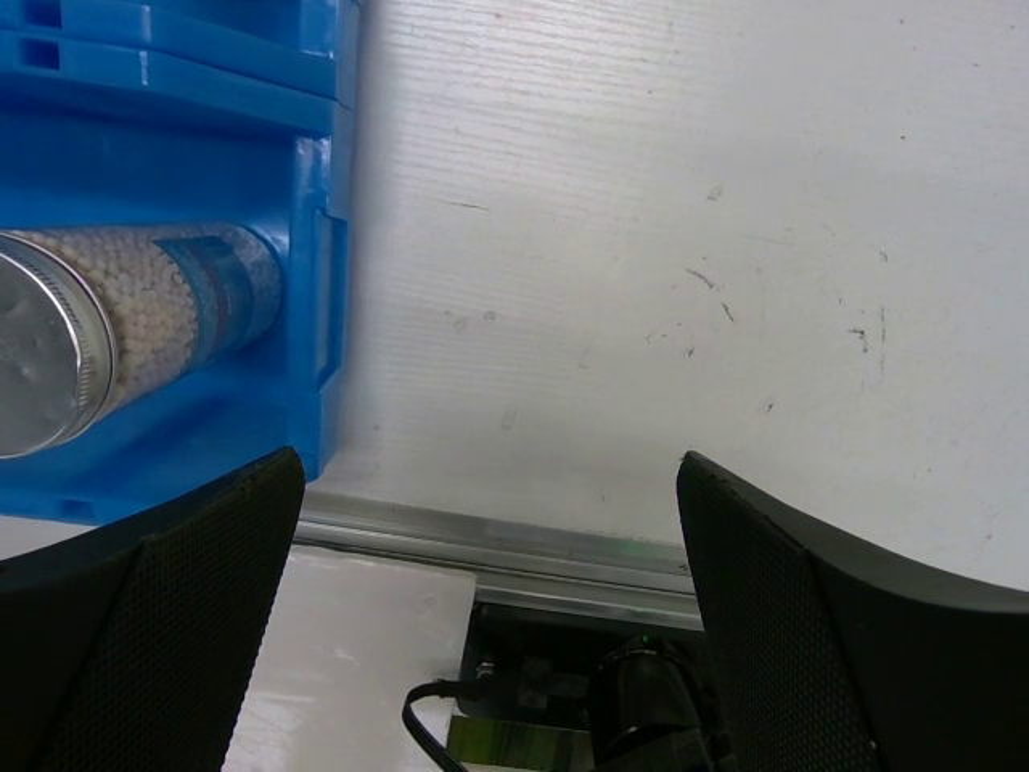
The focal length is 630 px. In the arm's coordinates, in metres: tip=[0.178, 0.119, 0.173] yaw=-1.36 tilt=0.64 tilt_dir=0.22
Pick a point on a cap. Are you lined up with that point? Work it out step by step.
Cap: pixel (58, 349)
Where the gripper would land, going straight down: (506, 346)
Gap right in the image ≈ -0.107 m
Gap up in the image ≈ 0.025 m
Image right, in the arm's axes = (cos(yaw), sin(yaw)) = (cos(-1.36), sin(-1.36)) = (0.209, -0.978)
Image up, in the arm's axes = (-sin(yaw), cos(yaw)) = (0.978, 0.209)
Move = gap right × image right + gap up × image up = -0.107 × (0.209, -0.978) + 0.025 × (0.978, 0.209) = (0.002, 0.110) m
New position = tip + move = (0.178, 0.119) + (0.002, 0.110) = (0.180, 0.229) m
Length of the move = √(0.002² + 0.110²) = 0.110 m
Lined up (within 0.02 m)? 0.110 ≥ 0.02, so no
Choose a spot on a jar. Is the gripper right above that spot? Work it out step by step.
Jar: pixel (113, 312)
Where the gripper would land, going straight down: (506, 346)
Gap right in the image ≈ -0.103 m
Gap up in the image ≈ 0.032 m
Image right, in the arm's axes = (cos(yaw), sin(yaw)) = (cos(-1.36), sin(-1.36)) = (0.209, -0.978)
Image up, in the arm's axes = (-sin(yaw), cos(yaw)) = (0.978, 0.209)
Move = gap right × image right + gap up × image up = -0.103 × (0.209, -0.978) + 0.032 × (0.978, 0.209) = (0.010, 0.107) m
New position = tip + move = (0.178, 0.119) + (0.010, 0.107) = (0.188, 0.226) m
Length of the move = √(0.010² + 0.107²) = 0.107 m
Lined up (within 0.02 m)? 0.107 ≥ 0.02, so no
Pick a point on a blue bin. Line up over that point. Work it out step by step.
Blue bin: pixel (119, 132)
Where the gripper would land, going straight down: (506, 346)
Gap right in the image ≈ -0.173 m
Gap up in the image ≈ 0.097 m
Image right, in the arm's axes = (cos(yaw), sin(yaw)) = (cos(-1.36), sin(-1.36)) = (0.209, -0.978)
Image up, in the arm's axes = (-sin(yaw), cos(yaw)) = (0.978, 0.209)
Move = gap right × image right + gap up × image up = -0.173 × (0.209, -0.978) + 0.097 × (0.978, 0.209) = (0.059, 0.189) m
New position = tip + move = (0.178, 0.119) + (0.059, 0.189) = (0.237, 0.308) m
Length of the move = √(0.059² + 0.189²) = 0.198 m
Already lined up (within 0.02 m)? 0.198 ≥ 0.02, so no
